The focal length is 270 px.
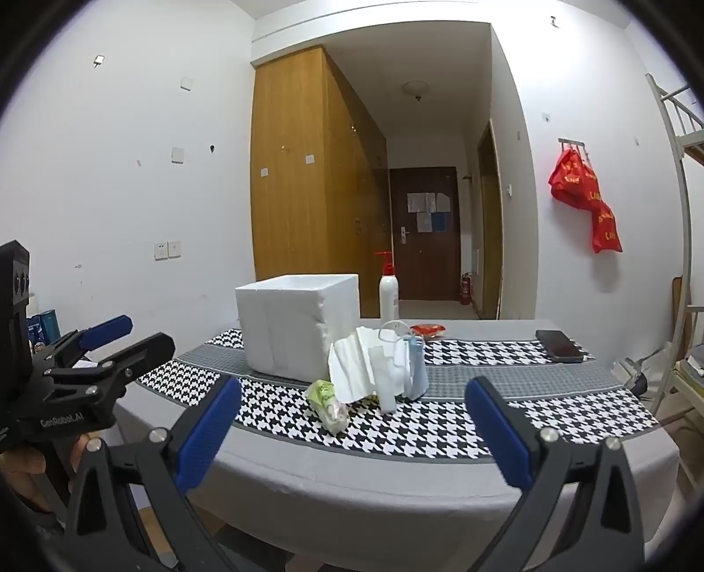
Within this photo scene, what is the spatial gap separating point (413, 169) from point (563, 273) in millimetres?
3116

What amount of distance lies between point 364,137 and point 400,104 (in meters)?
0.72

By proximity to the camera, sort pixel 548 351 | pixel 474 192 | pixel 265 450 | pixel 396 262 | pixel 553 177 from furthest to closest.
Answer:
pixel 396 262
pixel 474 192
pixel 553 177
pixel 548 351
pixel 265 450

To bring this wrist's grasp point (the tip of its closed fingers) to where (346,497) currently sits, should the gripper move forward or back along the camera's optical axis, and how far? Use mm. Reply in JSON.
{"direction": "forward", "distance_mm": 78}

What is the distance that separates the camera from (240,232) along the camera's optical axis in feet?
5.54

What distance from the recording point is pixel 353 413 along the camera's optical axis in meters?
0.35

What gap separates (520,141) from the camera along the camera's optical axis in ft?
3.97

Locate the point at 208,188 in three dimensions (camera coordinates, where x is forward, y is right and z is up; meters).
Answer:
(1.361, -0.867, 0.666)

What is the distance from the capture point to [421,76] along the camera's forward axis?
1.85 metres

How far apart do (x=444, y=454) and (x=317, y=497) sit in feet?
0.47

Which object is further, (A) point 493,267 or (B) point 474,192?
(B) point 474,192

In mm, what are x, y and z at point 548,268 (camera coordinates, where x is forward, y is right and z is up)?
(1203, 1092, 174)

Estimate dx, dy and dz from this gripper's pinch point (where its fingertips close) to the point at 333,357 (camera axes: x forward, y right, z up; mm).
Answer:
(265, -29, -49)

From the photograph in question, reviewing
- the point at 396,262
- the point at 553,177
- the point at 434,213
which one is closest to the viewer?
the point at 553,177

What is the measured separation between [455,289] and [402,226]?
125.2 cm

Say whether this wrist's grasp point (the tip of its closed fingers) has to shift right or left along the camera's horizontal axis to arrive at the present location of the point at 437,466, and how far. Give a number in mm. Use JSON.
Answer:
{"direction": "right", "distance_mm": 89}

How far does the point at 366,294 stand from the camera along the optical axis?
263.1cm

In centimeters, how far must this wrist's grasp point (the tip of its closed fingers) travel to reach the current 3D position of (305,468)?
19.4

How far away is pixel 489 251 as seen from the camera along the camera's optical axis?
2644 mm

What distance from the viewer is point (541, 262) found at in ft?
3.98

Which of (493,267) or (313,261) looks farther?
(493,267)

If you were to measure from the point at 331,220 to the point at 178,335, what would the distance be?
46.35 inches

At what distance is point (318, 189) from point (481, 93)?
1.94 metres

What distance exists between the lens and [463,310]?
11.101ft

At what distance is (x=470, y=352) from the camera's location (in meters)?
0.51

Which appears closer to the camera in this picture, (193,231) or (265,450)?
(265,450)

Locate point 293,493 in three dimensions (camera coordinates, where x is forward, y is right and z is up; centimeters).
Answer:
(21.6, -5.9, -19.6)
